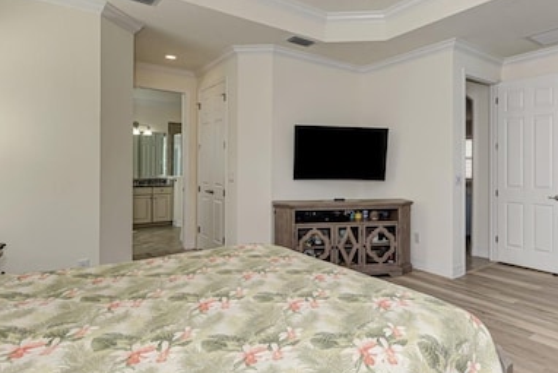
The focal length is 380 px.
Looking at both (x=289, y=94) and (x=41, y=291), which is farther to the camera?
(x=289, y=94)

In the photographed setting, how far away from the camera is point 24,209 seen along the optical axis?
11.1ft

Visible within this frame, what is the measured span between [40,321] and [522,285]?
394cm

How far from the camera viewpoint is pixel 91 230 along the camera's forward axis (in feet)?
11.8

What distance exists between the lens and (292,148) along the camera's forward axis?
183 inches

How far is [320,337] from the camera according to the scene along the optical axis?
1.17 metres

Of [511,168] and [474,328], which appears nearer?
[474,328]

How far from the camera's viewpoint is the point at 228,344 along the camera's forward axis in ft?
3.85

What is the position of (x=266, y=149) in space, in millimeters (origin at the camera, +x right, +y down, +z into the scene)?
(-100, -441, 4547)

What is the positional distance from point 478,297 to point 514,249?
1.40m

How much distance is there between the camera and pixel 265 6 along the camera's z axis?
3644 mm

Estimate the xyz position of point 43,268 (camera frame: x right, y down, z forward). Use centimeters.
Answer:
(-179, 63, 344)

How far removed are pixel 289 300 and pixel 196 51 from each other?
4.01 metres

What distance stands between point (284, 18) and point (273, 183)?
6.03ft

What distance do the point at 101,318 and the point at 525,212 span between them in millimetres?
4431

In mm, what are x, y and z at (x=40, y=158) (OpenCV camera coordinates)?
(-1822, -237, 3408)

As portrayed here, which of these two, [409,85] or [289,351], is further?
[409,85]

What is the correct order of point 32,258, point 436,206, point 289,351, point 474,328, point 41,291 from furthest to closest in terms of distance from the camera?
point 436,206
point 32,258
point 41,291
point 474,328
point 289,351

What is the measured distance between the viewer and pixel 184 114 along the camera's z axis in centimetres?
593

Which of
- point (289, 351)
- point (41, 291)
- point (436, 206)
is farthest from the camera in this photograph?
point (436, 206)

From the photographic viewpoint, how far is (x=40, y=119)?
339cm

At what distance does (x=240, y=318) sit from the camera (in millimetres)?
1354

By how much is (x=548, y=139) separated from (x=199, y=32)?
4008mm
